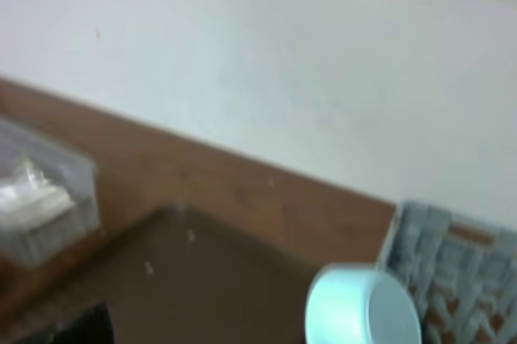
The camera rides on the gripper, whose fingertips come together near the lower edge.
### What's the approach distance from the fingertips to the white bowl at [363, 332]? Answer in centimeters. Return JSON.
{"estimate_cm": 15.9}

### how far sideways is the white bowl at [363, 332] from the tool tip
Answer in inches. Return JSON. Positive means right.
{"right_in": 1.3}

